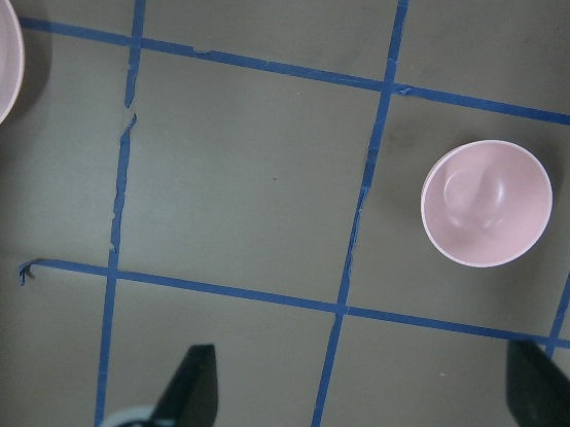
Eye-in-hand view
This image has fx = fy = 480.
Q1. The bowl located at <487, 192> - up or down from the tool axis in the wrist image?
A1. Up.

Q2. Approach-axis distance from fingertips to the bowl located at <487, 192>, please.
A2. Roughly 32.5 cm.

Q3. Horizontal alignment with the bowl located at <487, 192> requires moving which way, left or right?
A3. Right.

